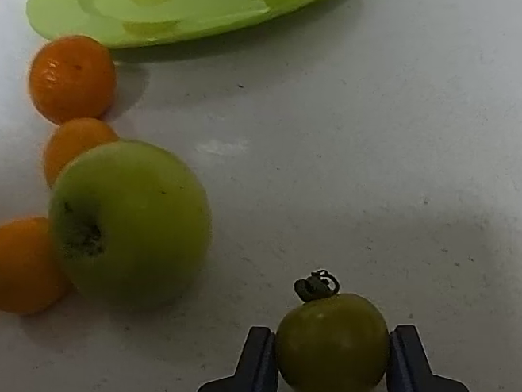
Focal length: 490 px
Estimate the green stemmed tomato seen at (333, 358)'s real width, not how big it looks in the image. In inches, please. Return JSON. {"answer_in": 1.1}
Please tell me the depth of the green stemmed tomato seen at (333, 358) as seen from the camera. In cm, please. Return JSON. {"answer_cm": 10.8}
